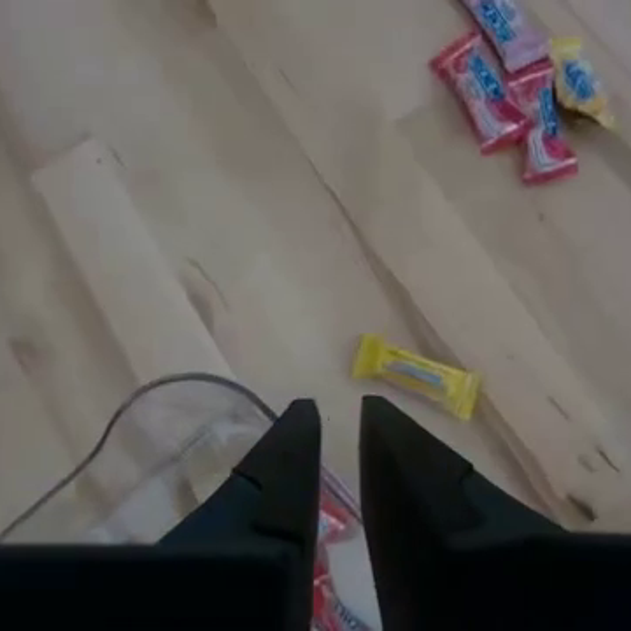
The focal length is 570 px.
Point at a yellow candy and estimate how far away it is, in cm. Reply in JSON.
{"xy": [440, 382], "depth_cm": 26.9}
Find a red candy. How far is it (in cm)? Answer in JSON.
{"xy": [549, 156], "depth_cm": 28.0}
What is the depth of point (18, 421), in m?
0.29
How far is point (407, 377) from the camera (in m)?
0.27
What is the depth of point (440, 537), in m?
0.06
